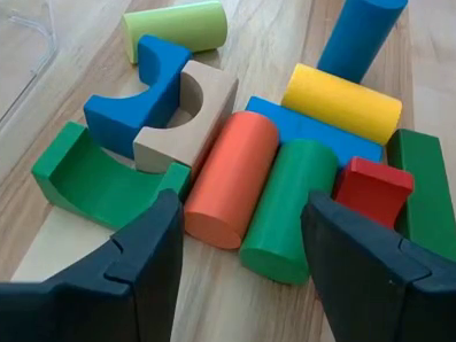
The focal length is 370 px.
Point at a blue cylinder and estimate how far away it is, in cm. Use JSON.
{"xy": [361, 28], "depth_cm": 19.8}
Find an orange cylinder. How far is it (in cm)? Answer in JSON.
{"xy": [232, 178], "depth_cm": 15.6}
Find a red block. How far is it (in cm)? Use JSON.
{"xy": [372, 191], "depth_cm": 16.6}
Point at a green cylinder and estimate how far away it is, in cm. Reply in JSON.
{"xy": [286, 209], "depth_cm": 15.2}
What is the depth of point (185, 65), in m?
0.191
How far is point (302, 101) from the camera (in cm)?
20.4
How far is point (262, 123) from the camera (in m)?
0.173
